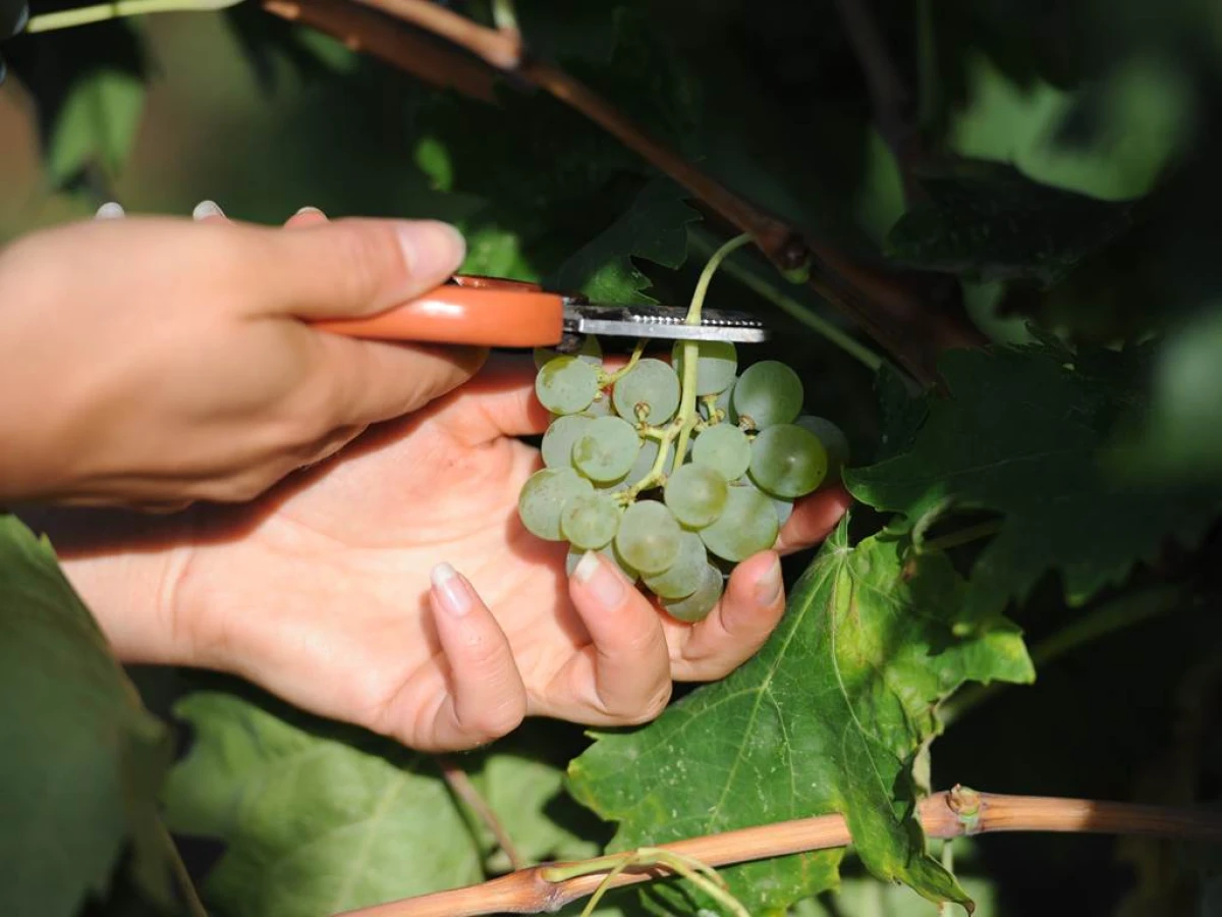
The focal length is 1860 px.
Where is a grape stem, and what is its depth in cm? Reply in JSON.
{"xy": [686, 381], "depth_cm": 46.3}
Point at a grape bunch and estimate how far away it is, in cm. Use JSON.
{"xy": [672, 465], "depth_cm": 47.4}
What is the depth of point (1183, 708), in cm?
54.2
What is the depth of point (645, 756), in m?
0.487
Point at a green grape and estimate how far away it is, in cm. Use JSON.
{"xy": [787, 461], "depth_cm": 46.1}
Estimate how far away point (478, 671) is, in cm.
45.8
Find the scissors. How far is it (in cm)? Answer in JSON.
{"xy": [538, 318], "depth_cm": 44.1}
